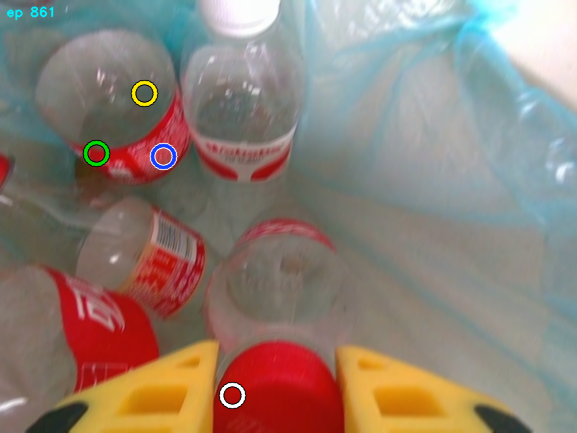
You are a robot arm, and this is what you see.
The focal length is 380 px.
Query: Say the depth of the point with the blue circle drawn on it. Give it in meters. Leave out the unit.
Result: 0.192
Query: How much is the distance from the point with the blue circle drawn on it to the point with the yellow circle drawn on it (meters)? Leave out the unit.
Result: 0.036
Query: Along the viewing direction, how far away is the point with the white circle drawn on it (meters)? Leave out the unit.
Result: 0.069
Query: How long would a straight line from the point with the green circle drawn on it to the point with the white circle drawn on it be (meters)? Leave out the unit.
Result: 0.140
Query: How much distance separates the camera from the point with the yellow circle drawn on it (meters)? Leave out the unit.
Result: 0.165
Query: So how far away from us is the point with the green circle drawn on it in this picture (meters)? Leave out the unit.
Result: 0.169
